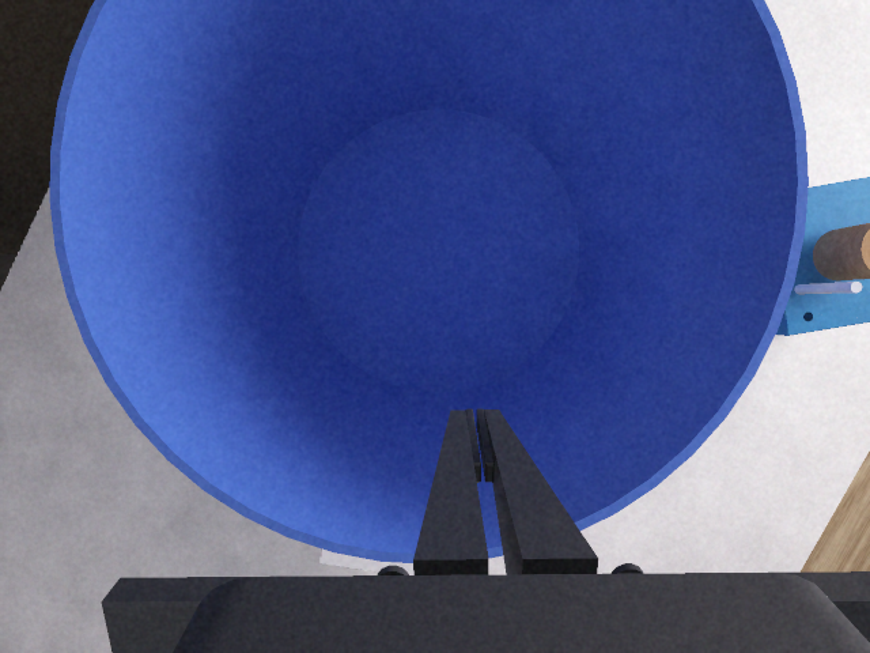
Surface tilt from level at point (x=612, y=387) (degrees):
86°
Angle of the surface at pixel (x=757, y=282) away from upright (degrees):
1°
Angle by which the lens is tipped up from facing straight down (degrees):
3°
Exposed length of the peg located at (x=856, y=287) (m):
0.047 metres
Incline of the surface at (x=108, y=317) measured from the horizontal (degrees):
89°
